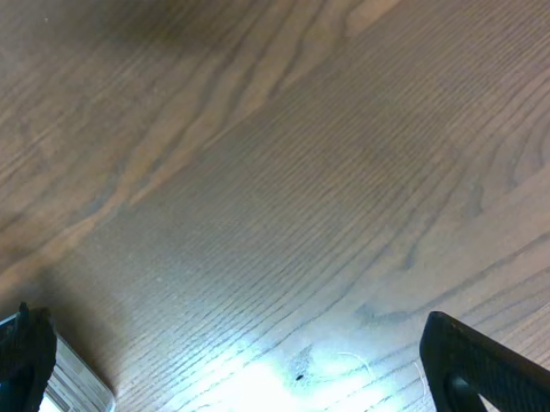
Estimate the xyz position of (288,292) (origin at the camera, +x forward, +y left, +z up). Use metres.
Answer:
(0.307, -0.010, -0.071)

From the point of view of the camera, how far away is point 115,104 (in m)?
0.282

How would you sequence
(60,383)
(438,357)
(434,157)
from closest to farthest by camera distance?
(438,357) < (60,383) < (434,157)

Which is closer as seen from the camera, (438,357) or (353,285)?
(438,357)

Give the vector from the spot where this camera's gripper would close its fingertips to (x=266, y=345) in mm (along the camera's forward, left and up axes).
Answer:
(212, -2, -80)

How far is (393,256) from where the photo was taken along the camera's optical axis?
1.035 ft

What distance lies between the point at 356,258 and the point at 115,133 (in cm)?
21.9

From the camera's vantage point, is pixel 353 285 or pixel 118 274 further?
pixel 353 285

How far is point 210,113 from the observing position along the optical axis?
0.956 ft

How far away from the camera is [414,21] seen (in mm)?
307

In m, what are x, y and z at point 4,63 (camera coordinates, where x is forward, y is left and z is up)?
(0.270, 0.213, 0.113)

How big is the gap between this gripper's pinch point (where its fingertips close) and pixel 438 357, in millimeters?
49

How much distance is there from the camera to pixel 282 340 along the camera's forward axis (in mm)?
308

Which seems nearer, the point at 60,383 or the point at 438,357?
the point at 438,357

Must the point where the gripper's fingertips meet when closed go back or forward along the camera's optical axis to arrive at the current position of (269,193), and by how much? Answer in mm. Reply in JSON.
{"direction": "forward", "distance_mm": 206}

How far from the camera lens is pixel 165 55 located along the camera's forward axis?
0.934ft

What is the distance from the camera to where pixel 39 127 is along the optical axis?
0.905 feet

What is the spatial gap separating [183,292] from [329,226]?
0.426ft

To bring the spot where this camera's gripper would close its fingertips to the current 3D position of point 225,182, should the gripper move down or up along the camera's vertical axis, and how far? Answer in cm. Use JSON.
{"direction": "up", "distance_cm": 5.3}

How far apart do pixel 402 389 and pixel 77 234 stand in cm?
29.9

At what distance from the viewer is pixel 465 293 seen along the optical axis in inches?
12.79

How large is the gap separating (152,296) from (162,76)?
177 millimetres

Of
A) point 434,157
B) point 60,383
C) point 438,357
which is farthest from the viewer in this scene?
point 434,157

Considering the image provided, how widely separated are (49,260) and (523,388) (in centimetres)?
31.1

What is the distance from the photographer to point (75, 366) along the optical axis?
280 mm

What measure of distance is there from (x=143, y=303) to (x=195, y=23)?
22.8 cm

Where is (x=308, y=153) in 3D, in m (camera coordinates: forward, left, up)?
(0.303, -0.026, 0.042)
